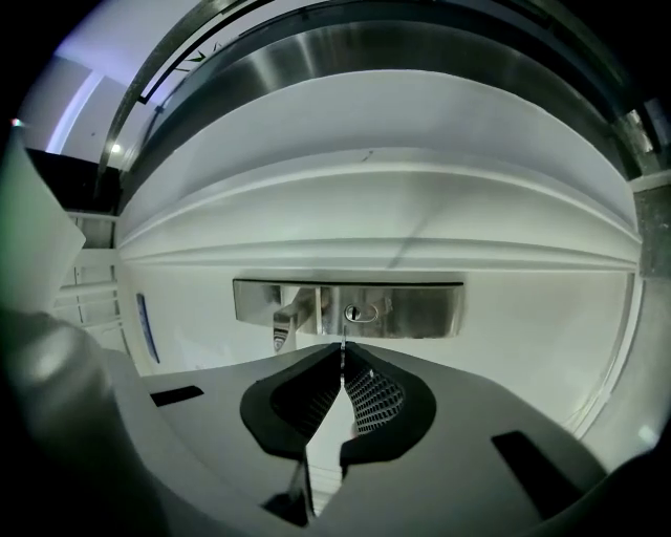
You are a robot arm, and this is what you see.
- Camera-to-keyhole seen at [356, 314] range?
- 18.5cm
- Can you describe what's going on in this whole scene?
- A gripper with black, ridged fingers is reaching toward a white door fitted with a shiny metal plate, a lever handle and a lock. The fingertips are close together, with a thin metallic piece at their tips near the lock. A wide-angle lens curves the view, and a bright room with a purplish glow shows at the upper left.
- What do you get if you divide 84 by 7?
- 84 divided by 7 is 12.
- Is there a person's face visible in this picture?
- No, there is no face in view.
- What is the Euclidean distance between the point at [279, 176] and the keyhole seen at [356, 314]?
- 17.8cm
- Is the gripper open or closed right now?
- The gripper is closed or nearly so, with its fingertips brought together at the front.
